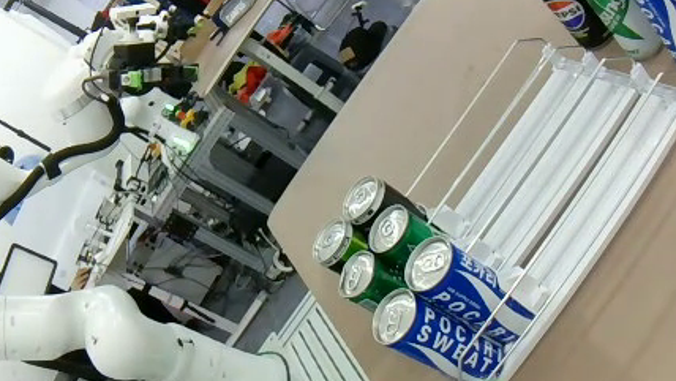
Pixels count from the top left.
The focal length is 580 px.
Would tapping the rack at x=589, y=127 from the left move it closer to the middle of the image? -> No
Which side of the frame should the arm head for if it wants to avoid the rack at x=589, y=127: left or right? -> Left
